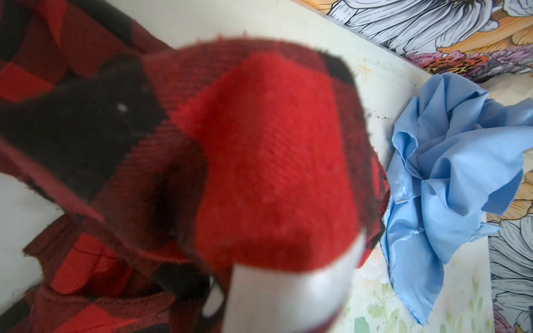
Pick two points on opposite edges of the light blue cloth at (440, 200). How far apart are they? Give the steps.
Actual size ≈ 36.4 cm
Opposite edges: (406, 305), (479, 87)
Apparent size = √((479 - 406)² + (305 - 87)²) = 230 px
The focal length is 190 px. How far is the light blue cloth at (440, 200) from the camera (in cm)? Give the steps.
Depth = focal length × actual size / apparent size = 190 × 36.4 / 230 = 30.1 cm
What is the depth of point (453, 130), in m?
0.32
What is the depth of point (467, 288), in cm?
47.5
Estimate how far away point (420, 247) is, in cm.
36.8
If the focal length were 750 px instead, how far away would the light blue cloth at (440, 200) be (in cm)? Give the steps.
Depth = focal length × actual size / apparent size = 750 × 36.4 / 230 = 118.7 cm
